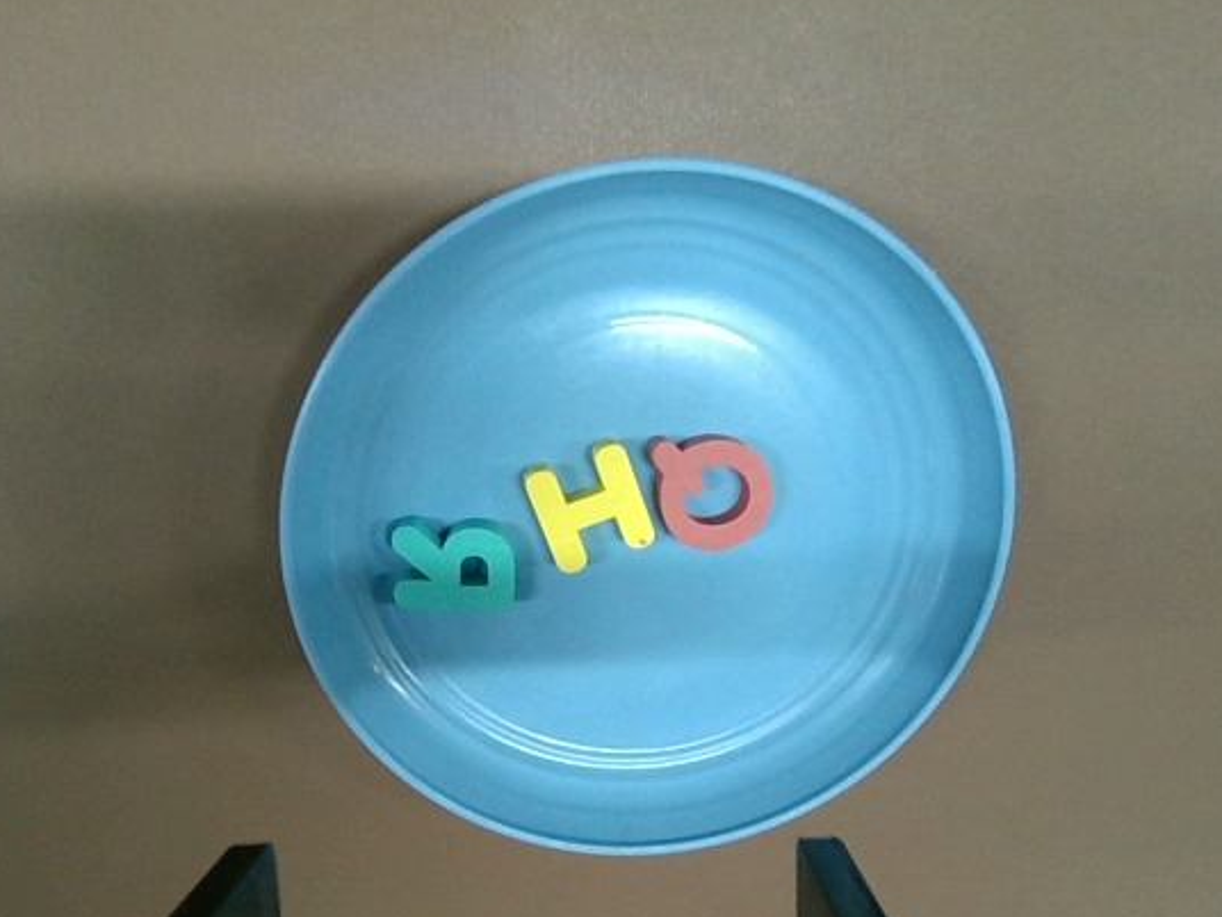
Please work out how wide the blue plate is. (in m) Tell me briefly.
The physical width of the blue plate comes out to 0.194m.

